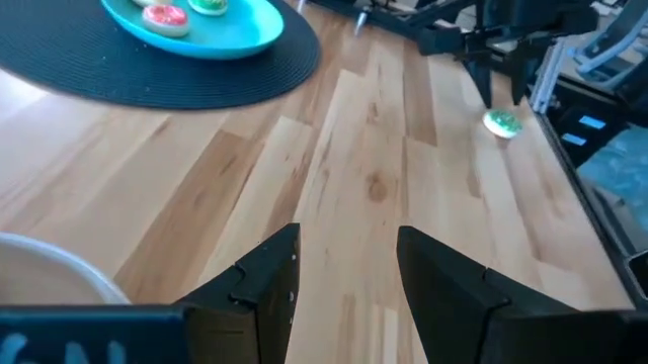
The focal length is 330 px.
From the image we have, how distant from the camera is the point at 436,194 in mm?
323

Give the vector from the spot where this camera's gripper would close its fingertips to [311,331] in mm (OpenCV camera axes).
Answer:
(-20, 72, 93)

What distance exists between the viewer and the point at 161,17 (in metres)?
0.353

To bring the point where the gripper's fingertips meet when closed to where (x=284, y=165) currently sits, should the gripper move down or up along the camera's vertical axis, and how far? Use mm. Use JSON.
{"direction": "up", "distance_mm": 36}

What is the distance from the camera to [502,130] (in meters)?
0.439

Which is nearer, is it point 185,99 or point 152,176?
point 152,176

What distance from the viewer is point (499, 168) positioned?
1.276ft

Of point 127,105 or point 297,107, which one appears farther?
point 297,107

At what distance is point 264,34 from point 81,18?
19.5 cm

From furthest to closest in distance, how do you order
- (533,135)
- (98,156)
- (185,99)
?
(533,135)
(185,99)
(98,156)

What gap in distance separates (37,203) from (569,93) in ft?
2.539

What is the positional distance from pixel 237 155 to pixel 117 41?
19.4 cm

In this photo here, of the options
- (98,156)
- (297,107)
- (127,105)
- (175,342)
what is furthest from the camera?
(297,107)

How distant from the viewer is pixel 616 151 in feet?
6.555

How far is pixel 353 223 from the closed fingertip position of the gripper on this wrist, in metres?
0.160

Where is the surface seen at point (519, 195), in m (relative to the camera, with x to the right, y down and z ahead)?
(0.215, 0.012, 0.363)

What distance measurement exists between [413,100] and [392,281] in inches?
11.00

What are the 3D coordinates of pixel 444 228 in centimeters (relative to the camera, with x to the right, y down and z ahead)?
(10.7, 3.9, 29.6)

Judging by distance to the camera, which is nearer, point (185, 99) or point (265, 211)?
point (265, 211)

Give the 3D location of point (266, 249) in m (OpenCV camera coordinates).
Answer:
(-0.015, 0.016, 0.083)

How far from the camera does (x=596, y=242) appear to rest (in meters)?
0.346

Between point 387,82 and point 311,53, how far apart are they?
112 mm

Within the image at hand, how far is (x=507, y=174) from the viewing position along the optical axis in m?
0.384

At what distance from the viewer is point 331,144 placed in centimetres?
33.0

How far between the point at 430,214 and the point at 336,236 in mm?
100

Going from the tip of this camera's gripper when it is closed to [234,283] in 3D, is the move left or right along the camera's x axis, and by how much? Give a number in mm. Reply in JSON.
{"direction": "left", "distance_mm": 28}

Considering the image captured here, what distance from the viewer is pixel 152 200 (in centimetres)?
23.1
